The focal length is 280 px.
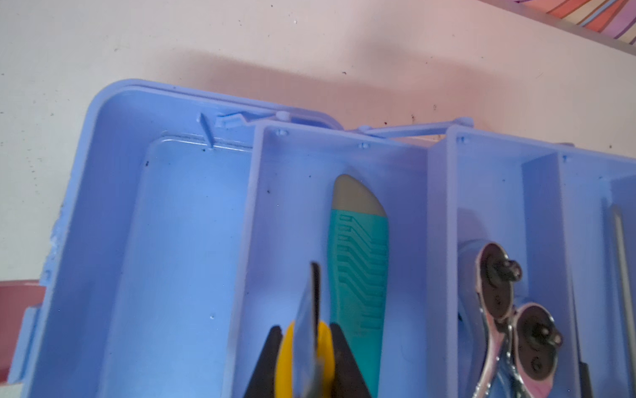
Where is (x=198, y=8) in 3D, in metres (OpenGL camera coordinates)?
(-0.110, 0.164, -0.242)

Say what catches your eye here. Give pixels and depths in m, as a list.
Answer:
- utility knife (359, 277): 0.152 m

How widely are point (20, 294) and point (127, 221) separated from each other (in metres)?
0.07

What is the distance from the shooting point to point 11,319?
0.14 meters

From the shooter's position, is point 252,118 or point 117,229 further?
point 117,229

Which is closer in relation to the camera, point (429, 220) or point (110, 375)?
point (429, 220)

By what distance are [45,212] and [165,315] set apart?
0.12m

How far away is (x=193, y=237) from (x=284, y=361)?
16.7 cm

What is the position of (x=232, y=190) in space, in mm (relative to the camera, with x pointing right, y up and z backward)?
(-71, 7, -228)

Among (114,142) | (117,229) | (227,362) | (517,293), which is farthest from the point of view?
(117,229)

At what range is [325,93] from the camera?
25.8 cm

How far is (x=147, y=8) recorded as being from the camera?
233 mm

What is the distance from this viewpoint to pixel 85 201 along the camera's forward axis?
15.1cm

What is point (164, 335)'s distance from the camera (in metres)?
0.21

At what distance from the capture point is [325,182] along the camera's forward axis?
0.546 ft

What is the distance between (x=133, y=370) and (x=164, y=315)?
0.04m

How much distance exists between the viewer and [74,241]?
145 millimetres

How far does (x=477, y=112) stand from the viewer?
28.9cm
